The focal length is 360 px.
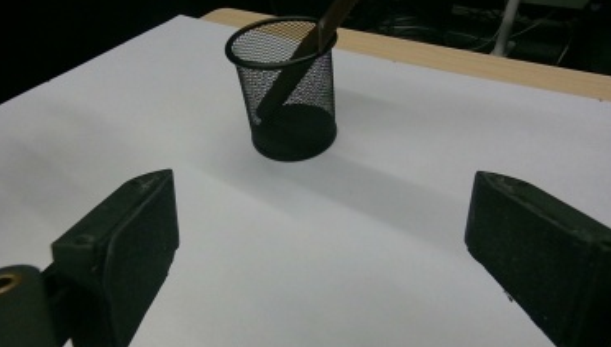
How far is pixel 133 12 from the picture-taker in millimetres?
1309

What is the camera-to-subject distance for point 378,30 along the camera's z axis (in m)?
1.843

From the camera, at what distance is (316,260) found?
251 millimetres

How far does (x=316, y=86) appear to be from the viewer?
27.8 centimetres

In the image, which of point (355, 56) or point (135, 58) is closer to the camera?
point (355, 56)

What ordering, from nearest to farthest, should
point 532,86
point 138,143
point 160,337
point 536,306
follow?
point 536,306 → point 160,337 → point 138,143 → point 532,86

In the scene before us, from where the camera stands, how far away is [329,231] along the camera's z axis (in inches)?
10.53

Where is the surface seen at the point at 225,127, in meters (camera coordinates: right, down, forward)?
(-0.083, -0.048, 0.369)

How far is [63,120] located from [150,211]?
416 millimetres

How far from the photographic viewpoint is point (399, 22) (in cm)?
187.2

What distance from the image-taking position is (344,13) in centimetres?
25.1

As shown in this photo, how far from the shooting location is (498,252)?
0.086m

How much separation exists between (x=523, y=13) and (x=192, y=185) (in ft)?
6.119

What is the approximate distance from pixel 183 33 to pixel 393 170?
42.0cm

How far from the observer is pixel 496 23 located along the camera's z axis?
5.871ft

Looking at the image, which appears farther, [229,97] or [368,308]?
[229,97]

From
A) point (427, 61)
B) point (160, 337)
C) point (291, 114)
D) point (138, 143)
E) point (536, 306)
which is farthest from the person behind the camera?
point (427, 61)

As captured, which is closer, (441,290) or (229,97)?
(441,290)

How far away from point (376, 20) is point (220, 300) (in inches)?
74.86

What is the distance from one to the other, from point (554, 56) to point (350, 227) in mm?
1691

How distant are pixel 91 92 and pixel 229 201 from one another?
0.943 feet

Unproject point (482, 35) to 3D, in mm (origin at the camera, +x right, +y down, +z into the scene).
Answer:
(843, -662, 1723)

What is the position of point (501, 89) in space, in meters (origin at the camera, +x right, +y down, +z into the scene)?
(0.198, -0.085, 0.367)
